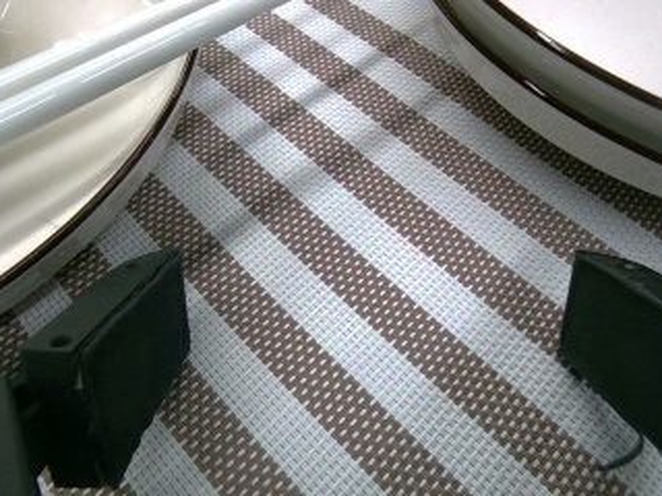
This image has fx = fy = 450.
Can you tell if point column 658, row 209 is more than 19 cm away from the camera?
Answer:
nope
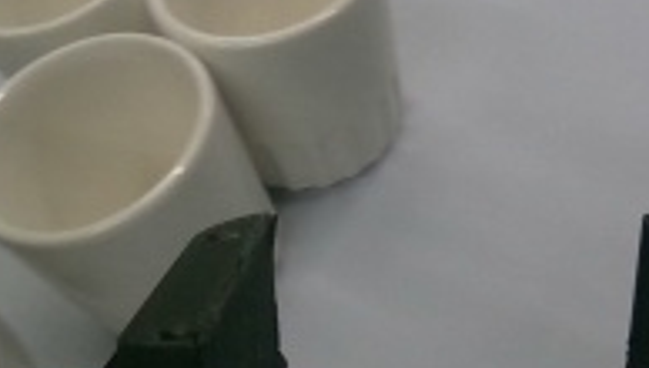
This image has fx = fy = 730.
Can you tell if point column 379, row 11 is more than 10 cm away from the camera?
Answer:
yep
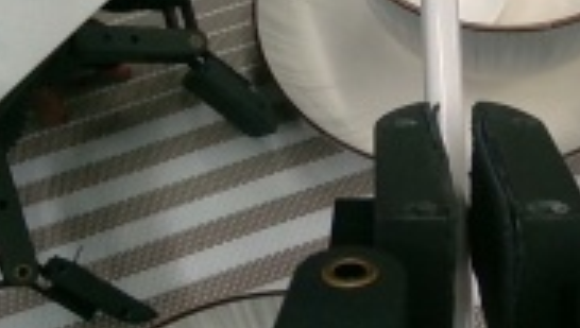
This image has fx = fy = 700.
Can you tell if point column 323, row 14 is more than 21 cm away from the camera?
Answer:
yep
